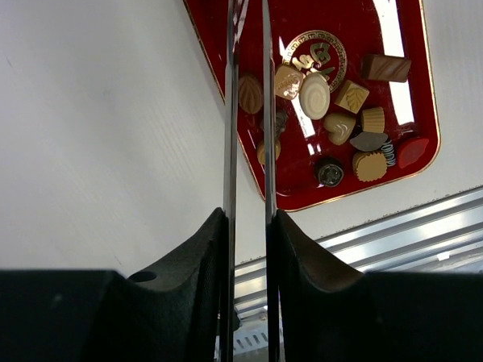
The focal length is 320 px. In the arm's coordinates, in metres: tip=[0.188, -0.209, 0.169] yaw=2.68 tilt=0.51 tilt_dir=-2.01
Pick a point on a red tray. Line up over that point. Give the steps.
Red tray: at (362, 19)
Where the gripper would land: (253, 140)
Offset right in the image ≈ 0.089 m
Offset up in the image ≈ 0.100 m
Image right, in the arm's axes = (cos(yaw), sin(yaw)) = (cos(2.68), sin(2.68)) = (-0.895, 0.445)
Image up, in the arm's axes = (-sin(yaw), cos(yaw)) = (-0.445, -0.895)
Move = offset right * image right + offset up * image up = 0.089 * (-0.895, 0.445) + 0.100 * (-0.445, -0.895) = (-0.124, -0.050) m
Goal = tip + move = (0.188, -0.209) + (-0.124, -0.050) = (0.064, -0.259) m
Distance to move = sqrt((-0.124)^2 + (-0.050)^2) = 0.134 m
Lined up to begin with (within 0.02 m)? 0.134 >= 0.02, so no
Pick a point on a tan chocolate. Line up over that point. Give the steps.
Tan chocolate: at (353, 94)
Where the gripper would land: (253, 140)
Offset right in the image ≈ 0.084 m
Offset up in the image ≈ 0.043 m
Image right, in the arm's axes = (cos(yaw), sin(yaw)) = (cos(2.68), sin(2.68)) = (-0.895, 0.445)
Image up, in the arm's axes = (-sin(yaw), cos(yaw)) = (-0.445, -0.895)
Move = offset right * image right + offset up * image up = 0.084 * (-0.895, 0.445) + 0.043 * (-0.445, -0.895) = (-0.094, -0.001) m
Goal = tip + move = (0.188, -0.209) + (-0.094, -0.001) = (0.094, -0.210) m
Distance to move = sqrt((-0.094)^2 + (-0.001)^2) = 0.094 m
Lined up to begin with (within 0.02 m)? 0.094 >= 0.02, so no
